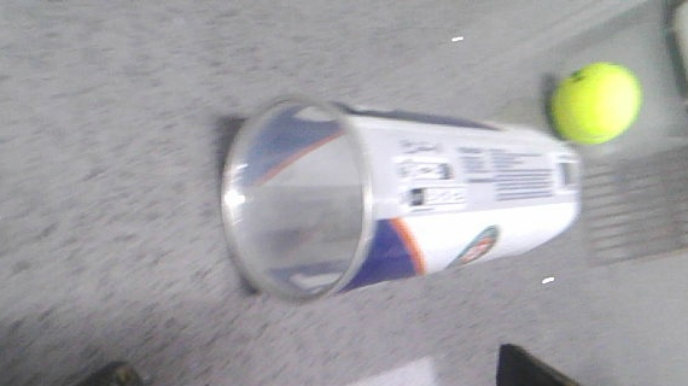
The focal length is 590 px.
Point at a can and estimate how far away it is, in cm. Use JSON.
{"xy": [431, 181], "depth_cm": 21.5}
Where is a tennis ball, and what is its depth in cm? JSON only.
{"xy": [598, 101], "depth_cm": 48.1}
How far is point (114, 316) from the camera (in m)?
0.198
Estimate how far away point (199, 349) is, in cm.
21.8
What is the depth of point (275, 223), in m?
0.238
